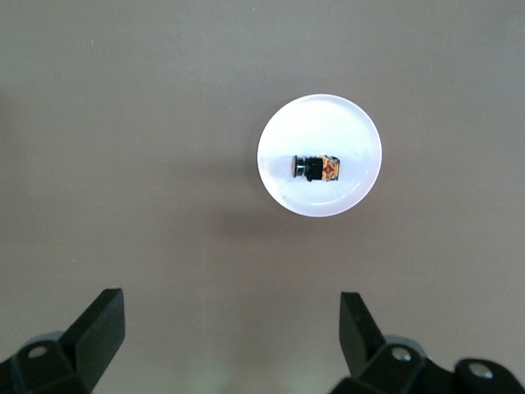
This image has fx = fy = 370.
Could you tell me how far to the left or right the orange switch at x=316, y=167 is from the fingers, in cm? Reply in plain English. Measured sideways from the fingers, the position of the orange switch at x=316, y=167 is 9.8 centimeters to the right.
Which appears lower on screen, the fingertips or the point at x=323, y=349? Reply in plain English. In the picture, the point at x=323, y=349 appears lower than the fingertips.
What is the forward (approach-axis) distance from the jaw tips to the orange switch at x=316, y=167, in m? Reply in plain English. To be level with the orange switch at x=316, y=167, the gripper must still advance 0.382 meters.
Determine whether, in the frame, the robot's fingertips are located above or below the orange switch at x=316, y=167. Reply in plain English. In the frame, the robot's fingertips are below the orange switch at x=316, y=167.
